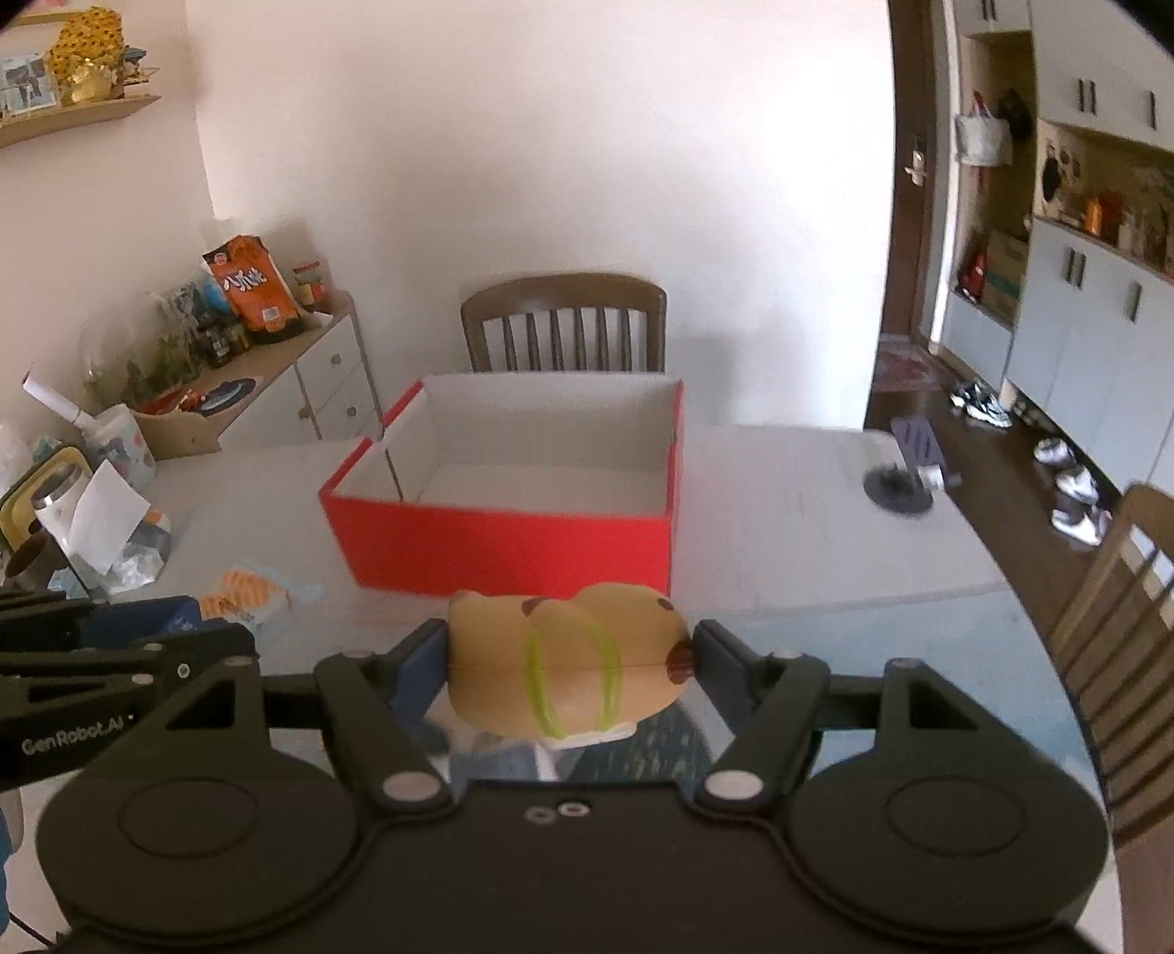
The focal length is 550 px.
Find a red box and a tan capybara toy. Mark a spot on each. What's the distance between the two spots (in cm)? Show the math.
Red box: pixel (507, 544), depth ≈ 38.9 cm
Tan capybara toy: pixel (566, 668), depth ≈ 12.3 cm
Gap in the image plane ≈ 4.7 cm
Depth gap = 38.9 - 12.3 = 26.6 cm
Total distance = √(gap in the image plane² + depth gap²) = √(4.7² + 26.6²) = 27.0 cm
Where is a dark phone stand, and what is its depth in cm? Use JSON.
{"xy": [899, 493], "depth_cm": 50.9}
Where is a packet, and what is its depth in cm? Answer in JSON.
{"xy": [250, 595], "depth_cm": 18.5}
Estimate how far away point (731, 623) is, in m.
0.41
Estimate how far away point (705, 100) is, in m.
0.88
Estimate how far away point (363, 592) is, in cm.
46.8
